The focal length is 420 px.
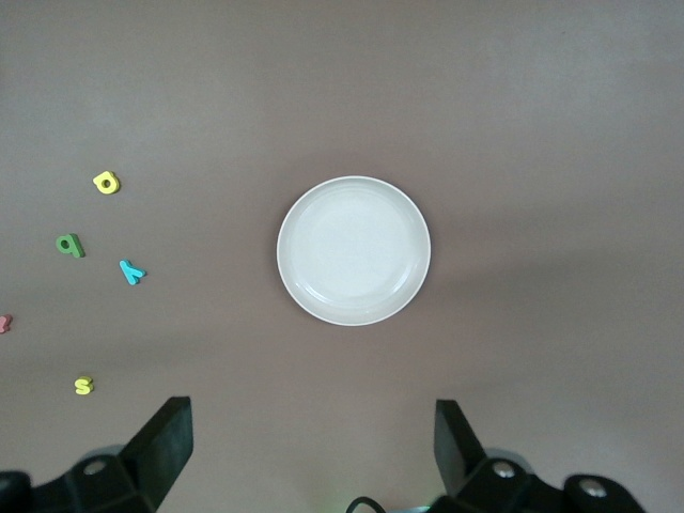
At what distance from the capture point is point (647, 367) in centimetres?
61.6

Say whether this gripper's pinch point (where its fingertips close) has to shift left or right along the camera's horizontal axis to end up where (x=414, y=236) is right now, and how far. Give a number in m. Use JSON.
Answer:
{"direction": "right", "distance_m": 0.102}

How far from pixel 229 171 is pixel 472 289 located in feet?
1.19

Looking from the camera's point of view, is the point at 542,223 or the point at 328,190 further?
the point at 542,223

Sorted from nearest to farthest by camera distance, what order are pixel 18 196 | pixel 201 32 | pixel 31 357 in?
pixel 201 32
pixel 18 196
pixel 31 357

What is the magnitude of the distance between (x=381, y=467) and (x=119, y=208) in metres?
0.54

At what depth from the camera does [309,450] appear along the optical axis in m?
0.63

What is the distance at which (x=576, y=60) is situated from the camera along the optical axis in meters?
0.51

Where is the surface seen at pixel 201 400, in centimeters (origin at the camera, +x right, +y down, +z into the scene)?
(-21.0, 20.9, 60.4)

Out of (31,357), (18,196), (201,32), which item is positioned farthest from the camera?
(31,357)

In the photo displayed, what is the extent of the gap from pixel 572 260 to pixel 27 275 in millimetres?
743

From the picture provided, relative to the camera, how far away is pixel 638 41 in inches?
19.98

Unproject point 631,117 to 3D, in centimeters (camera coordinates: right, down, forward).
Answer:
(37.0, -18.2, 52.8)

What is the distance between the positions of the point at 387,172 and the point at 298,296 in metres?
0.20

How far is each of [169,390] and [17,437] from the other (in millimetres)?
241

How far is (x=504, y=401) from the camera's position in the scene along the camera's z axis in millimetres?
622

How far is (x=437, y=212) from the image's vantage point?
54.9 cm

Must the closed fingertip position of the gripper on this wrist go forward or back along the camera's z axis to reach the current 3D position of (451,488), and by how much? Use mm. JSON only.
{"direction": "back", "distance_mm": 38}

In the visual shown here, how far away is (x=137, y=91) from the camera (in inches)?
19.65

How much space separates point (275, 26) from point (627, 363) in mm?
679

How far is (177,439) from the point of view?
0.453 feet

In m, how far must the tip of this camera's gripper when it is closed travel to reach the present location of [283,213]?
0.40

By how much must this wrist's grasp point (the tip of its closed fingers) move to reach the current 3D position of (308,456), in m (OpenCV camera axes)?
(-0.045, 0.246, 0.470)

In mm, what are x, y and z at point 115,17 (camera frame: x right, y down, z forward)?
(-268, -282, 479)

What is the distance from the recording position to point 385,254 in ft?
1.82

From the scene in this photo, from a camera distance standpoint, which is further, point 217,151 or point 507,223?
point 507,223

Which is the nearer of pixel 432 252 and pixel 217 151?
pixel 217 151
